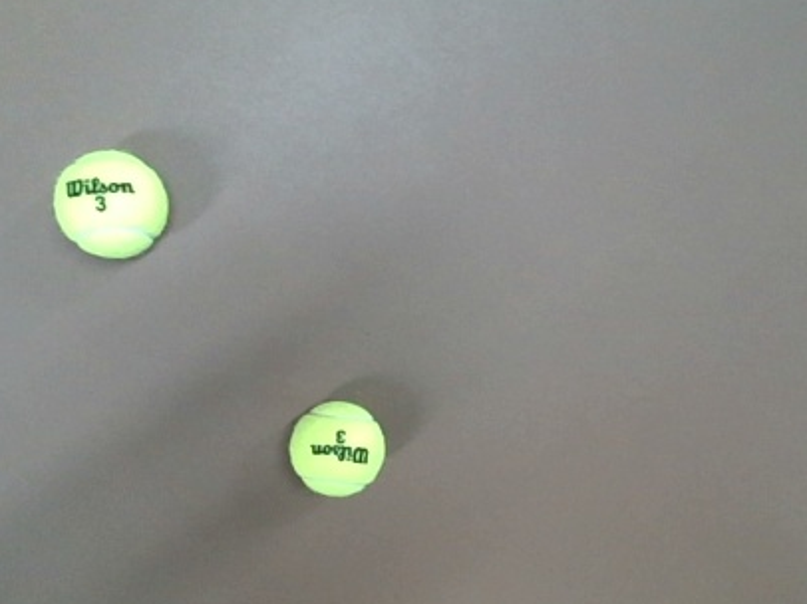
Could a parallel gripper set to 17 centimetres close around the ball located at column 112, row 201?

Yes

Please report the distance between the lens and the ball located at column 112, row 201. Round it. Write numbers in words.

Forty-seven centimetres

